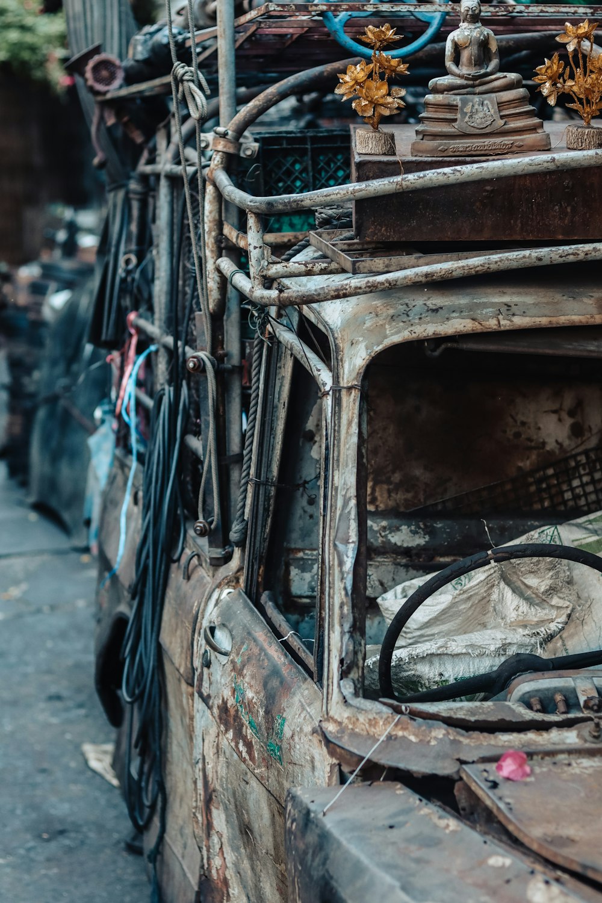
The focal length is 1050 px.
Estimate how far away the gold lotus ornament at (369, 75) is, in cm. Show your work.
Opposite edges: (373, 26), (373, 130)
Real span: about 22.8 cm
Span in the image = 130 - 26 = 104 px
Depth = focal length * real span / span in the image = 1050 * 22.8 / 104 = 230.2 cm
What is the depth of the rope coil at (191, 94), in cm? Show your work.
Opposite edges: (183, 63), (199, 120)
Real span: about 18.0 cm
Span in the image = sqrt((199 - 183)^2 + (120 - 63)^2) = 59 px
Depth = focal length * real span / span in the image = 1050 * 18.0 / 59 = 320.3 cm
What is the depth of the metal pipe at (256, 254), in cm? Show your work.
Opposite edges: (255, 213), (260, 287)
Real span: about 16.6 cm
Span in the image = sqrt((260 - 255)^2 + (287 - 213)^2) = 74 px
Depth = focal length * real span / span in the image = 1050 * 16.6 / 74 = 235.5 cm
